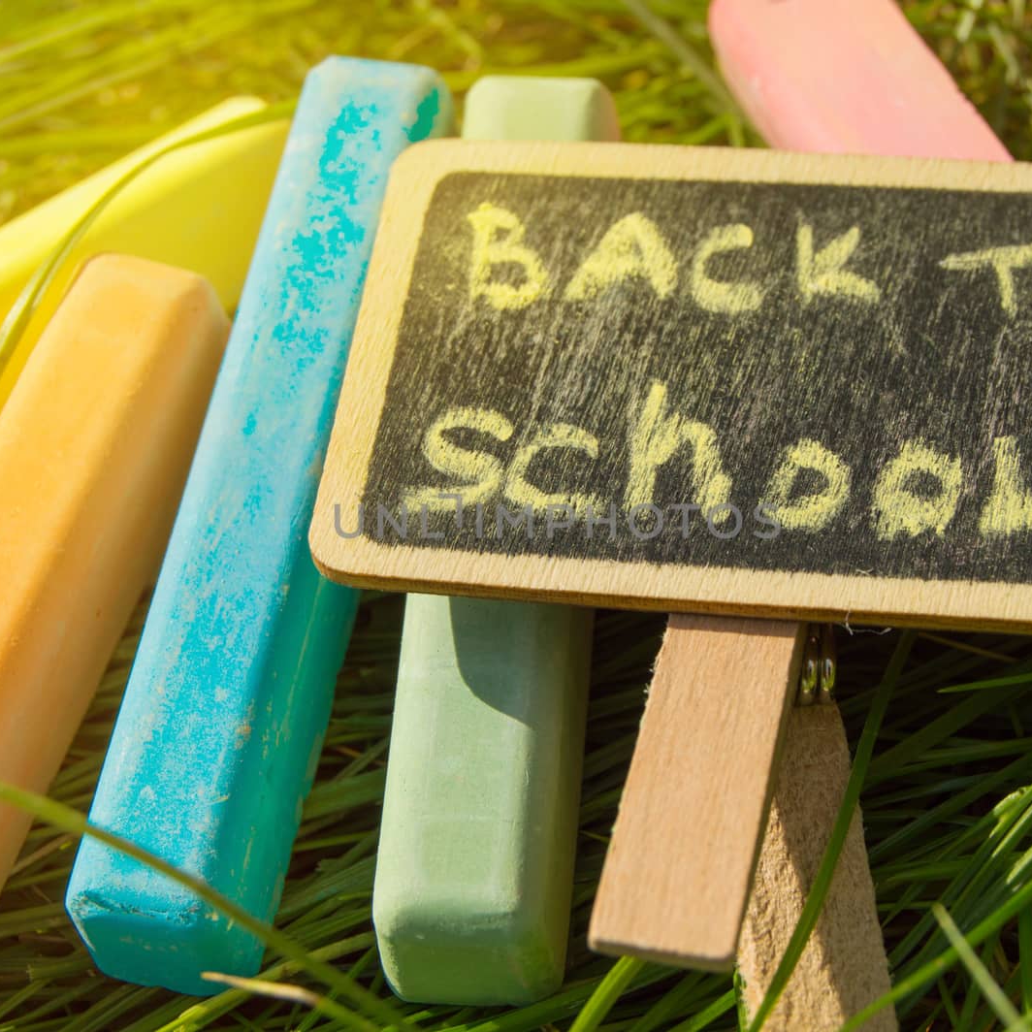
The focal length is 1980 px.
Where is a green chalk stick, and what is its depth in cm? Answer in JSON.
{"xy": [491, 728], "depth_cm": 14.0}
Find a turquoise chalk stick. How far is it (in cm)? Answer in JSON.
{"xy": [251, 570], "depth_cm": 14.9}
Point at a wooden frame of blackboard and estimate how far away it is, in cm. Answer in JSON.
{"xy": [793, 590], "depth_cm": 13.0}
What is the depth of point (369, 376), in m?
0.142
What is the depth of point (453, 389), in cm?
14.0
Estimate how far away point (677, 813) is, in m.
0.124
